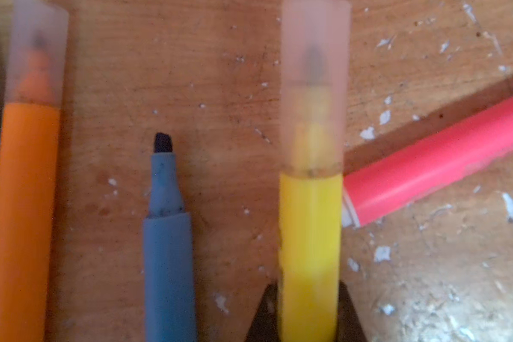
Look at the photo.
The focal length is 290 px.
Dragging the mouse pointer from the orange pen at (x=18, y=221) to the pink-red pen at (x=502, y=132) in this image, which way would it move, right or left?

right

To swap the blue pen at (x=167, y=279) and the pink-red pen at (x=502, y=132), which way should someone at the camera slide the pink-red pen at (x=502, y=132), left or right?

left

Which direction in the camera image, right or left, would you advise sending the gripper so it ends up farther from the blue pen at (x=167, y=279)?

right

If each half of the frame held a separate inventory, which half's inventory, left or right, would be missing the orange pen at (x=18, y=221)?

right

